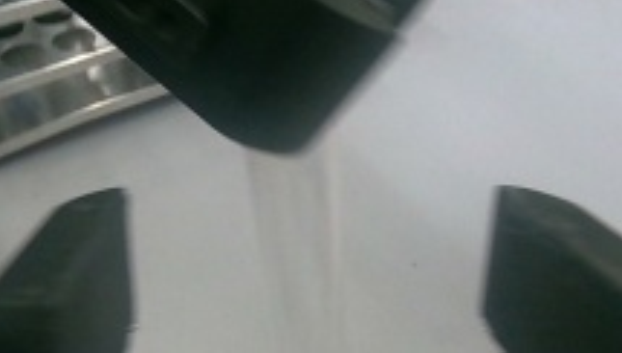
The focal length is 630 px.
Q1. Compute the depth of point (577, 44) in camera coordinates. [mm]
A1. 381

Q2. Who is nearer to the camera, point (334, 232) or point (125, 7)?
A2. point (125, 7)

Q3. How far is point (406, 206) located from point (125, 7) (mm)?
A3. 207

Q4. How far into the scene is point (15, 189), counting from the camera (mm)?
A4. 263

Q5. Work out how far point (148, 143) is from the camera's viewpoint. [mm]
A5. 292

